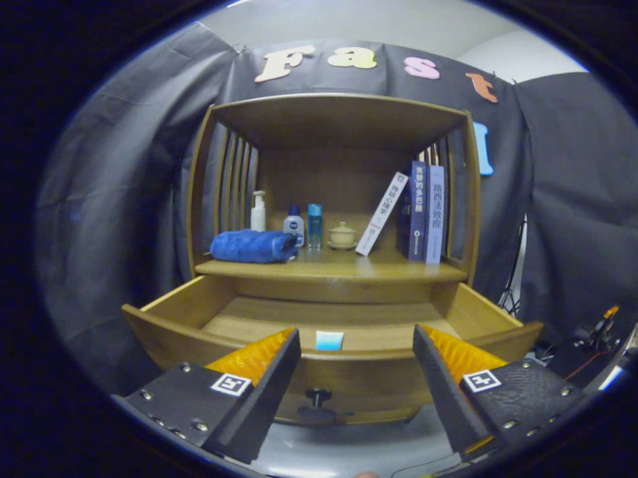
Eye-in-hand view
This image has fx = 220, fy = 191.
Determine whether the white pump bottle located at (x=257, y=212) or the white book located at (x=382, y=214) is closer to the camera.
white book
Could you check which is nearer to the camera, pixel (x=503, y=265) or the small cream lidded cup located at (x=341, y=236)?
small cream lidded cup located at (x=341, y=236)
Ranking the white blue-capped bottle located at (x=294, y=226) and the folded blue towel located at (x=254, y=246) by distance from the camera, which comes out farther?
white blue-capped bottle
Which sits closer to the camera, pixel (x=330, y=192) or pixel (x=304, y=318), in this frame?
pixel (x=304, y=318)
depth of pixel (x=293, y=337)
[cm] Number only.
13.0
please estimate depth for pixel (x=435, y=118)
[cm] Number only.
35.2
